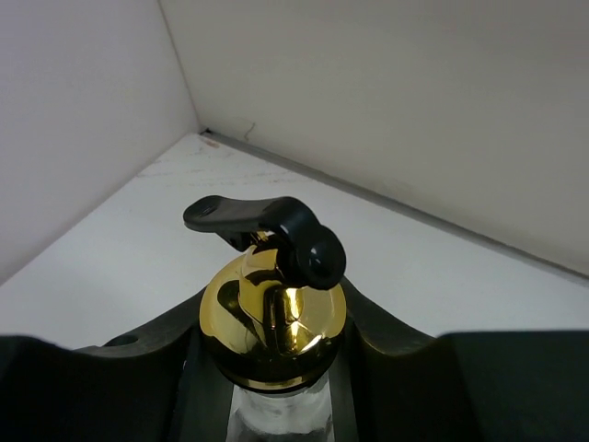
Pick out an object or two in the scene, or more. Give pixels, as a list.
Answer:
- tall clear gold-spouted bottle (273, 317)

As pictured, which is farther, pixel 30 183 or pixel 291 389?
pixel 30 183

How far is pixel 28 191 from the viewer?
444 mm

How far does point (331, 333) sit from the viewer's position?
9.5cm

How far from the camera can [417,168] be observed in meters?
0.464

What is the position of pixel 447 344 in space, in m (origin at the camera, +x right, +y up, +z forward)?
(0.015, -0.012, 0.036)

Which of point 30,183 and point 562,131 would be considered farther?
point 30,183

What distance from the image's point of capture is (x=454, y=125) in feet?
1.312

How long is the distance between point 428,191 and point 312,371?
430 millimetres

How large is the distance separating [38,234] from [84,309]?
137 mm

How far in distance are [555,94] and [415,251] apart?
21.6cm

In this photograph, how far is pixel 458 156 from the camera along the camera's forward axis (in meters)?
0.423

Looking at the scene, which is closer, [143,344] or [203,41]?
[143,344]

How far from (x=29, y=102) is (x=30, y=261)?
0.201 meters

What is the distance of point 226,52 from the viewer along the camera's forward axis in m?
0.495

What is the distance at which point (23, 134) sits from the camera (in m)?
0.416

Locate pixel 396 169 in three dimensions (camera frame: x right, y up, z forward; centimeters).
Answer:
(13.3, 7.1, 48.3)

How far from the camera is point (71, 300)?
1.405ft
